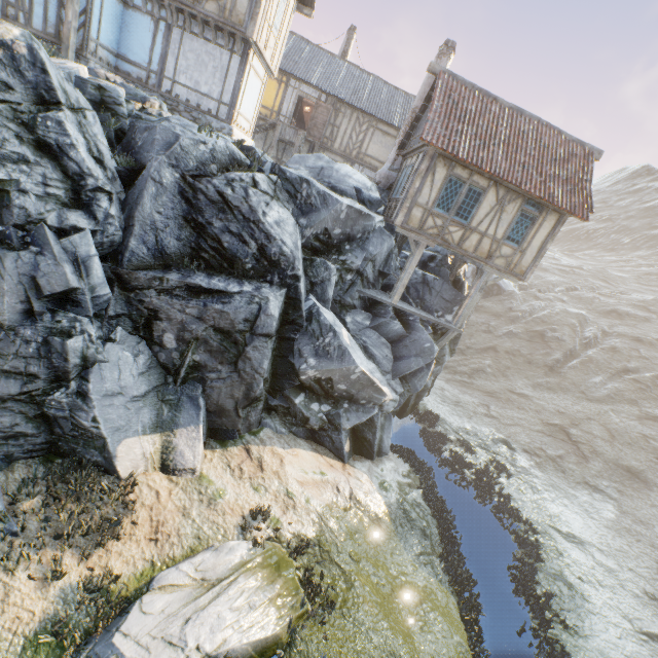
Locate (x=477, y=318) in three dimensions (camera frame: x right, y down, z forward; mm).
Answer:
(16172, -1175, 35812)

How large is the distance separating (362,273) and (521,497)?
1394 centimetres

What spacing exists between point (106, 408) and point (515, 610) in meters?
14.0

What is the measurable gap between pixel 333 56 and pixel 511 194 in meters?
18.6

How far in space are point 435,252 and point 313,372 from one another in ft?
38.4

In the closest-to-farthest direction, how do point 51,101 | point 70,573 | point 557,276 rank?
point 70,573
point 51,101
point 557,276

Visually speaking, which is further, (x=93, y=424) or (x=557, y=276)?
(x=557, y=276)

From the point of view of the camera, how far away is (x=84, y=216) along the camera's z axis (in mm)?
6934

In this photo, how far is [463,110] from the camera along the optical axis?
12.9 metres

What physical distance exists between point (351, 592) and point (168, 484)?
17.1 ft

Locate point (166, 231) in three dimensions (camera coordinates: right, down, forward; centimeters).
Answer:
(-419, -250, 845)

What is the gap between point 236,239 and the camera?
950cm

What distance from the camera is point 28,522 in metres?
6.05

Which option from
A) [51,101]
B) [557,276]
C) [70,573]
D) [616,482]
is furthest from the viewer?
[557,276]

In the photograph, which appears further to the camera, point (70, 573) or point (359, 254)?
point (359, 254)

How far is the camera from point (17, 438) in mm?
6531

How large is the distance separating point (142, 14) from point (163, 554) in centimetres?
1808

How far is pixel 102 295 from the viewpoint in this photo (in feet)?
24.4

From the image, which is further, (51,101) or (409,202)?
(409,202)

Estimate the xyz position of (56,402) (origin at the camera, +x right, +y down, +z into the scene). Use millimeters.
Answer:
(-5552, 1495, 6691)

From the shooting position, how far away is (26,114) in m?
6.19

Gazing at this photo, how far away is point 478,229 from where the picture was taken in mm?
13422

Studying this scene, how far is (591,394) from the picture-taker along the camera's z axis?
88.0 ft
